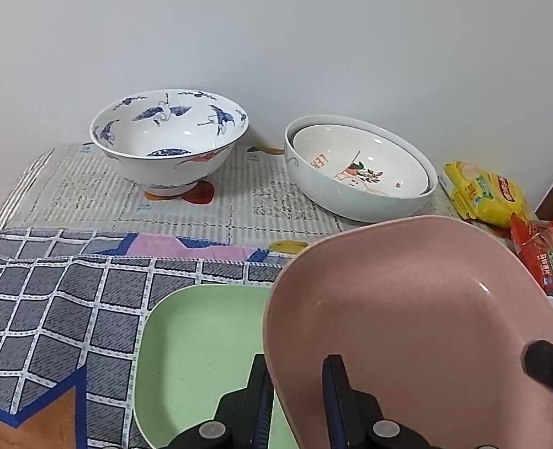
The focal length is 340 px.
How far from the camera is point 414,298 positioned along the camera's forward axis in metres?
0.152

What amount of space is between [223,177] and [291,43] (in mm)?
205

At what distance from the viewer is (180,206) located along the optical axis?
372 millimetres

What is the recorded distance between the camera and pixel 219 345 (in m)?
0.250

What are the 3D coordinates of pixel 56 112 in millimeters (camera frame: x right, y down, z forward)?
(-330, -183, 415)

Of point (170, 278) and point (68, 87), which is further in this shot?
point (68, 87)

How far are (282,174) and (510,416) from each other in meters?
0.391

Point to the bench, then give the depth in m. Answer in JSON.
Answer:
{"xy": [27, 315], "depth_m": 0.225}

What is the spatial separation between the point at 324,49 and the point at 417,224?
0.357 metres

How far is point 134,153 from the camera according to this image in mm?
406

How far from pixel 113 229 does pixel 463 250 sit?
0.316m

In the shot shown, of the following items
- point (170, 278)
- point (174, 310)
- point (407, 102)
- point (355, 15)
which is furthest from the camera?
point (407, 102)

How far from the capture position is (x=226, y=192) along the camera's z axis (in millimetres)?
405

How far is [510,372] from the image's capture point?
0.415ft

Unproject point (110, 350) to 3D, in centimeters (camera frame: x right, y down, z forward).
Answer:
(-13.2, 9.3, 23.0)

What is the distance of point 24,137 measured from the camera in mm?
426

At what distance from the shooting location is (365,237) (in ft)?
0.488

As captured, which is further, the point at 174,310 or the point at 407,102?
the point at 407,102
